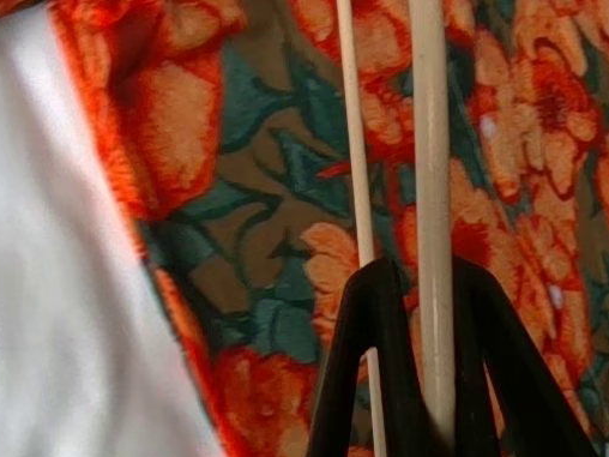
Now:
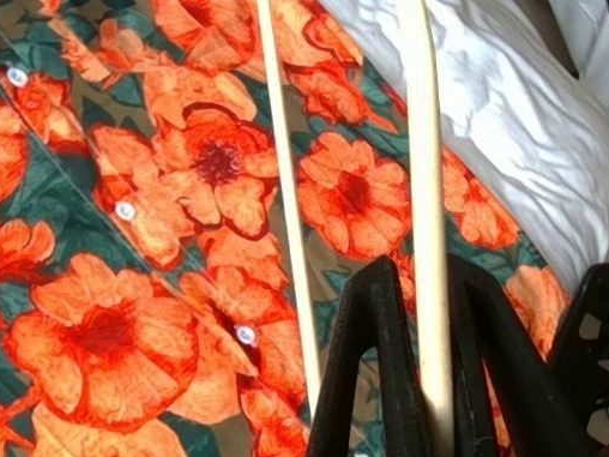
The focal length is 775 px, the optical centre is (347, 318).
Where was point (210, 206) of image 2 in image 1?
[539, 151]
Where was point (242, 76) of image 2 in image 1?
[578, 26]
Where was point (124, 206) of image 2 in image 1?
[487, 122]
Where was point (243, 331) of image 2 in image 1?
[553, 290]
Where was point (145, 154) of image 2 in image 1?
[507, 74]
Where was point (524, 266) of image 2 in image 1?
out of view
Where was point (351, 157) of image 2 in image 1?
out of view
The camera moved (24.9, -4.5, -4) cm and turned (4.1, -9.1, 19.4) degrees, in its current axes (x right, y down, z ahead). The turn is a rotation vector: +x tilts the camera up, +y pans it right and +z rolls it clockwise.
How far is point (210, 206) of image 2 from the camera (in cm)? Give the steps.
Same point in image 1: (539, 151)
Lens distortion: small
With the camera's turn undone = (539, 151) rotated by (-4.1, 9.1, -19.4) degrees = (609, 124)
Shift in x = 609 - 210 = 399 px
Pixels from centre = 609 - 347 = 262 px
Depth = (focal length * move right - pixels from centre * move ahead) / shift = (775 * 24.9 - 262 * (-4)) / 399 = (19297.5 - (-1048)) / 399 = 20345.5 / 399 = 51.0 cm
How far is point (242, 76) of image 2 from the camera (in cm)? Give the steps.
Same point in image 1: (578, 26)
Lens distortion: small
With the camera's turn undone = (578, 26) rotated by (-4.1, 9.1, -19.4) degrees = (602, -8)
Shift in x = 602 - 242 = 360 px
Pixels from centre = 602 - 347 = 255 px
Depth = (focal length * move right - pixels from centre * move ahead) / shift = (775 * 24.9 - 255 * (-4)) / 360 = (19297.5 - (-1020)) / 360 = 20317.5 / 360 = 56.4 cm
